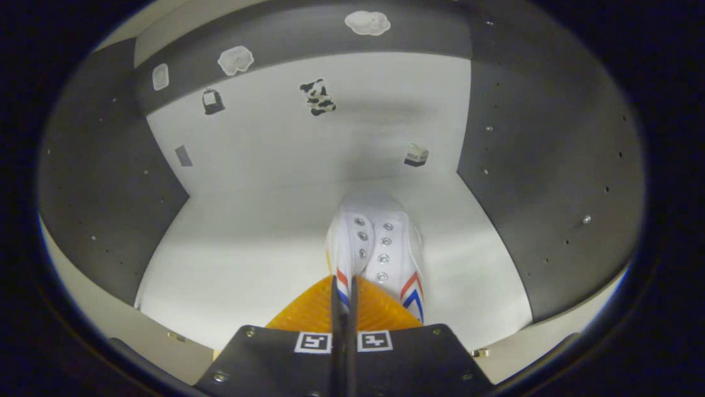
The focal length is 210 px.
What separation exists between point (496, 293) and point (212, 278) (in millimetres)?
330

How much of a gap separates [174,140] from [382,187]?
359 millimetres

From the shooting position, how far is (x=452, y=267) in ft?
0.63

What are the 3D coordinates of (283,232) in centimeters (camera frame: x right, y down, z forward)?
(-8.8, 5.1, 24.8)

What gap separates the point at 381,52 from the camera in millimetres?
181

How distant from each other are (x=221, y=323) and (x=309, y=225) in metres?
0.18

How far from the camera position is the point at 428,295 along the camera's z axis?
175 millimetres

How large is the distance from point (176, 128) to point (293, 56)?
8.86 inches

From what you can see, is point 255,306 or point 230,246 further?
point 230,246

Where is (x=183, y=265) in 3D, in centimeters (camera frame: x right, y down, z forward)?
(-23.5, 11.0, 19.6)

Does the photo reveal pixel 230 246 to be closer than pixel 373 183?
Yes

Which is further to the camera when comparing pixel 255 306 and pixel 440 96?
pixel 440 96

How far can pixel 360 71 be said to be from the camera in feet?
0.66

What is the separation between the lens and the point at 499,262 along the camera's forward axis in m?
0.18

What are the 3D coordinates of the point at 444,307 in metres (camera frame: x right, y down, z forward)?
(0.093, 0.123, 0.162)

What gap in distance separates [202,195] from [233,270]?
21.3 cm

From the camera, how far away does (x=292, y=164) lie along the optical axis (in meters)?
0.29

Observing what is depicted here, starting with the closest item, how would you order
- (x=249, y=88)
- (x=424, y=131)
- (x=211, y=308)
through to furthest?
1. (x=211, y=308)
2. (x=249, y=88)
3. (x=424, y=131)

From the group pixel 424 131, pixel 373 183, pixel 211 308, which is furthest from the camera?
pixel 373 183

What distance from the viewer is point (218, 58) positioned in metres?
0.16

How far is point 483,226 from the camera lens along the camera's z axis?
225 mm

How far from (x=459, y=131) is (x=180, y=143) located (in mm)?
445

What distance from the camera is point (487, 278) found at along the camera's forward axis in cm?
17.3
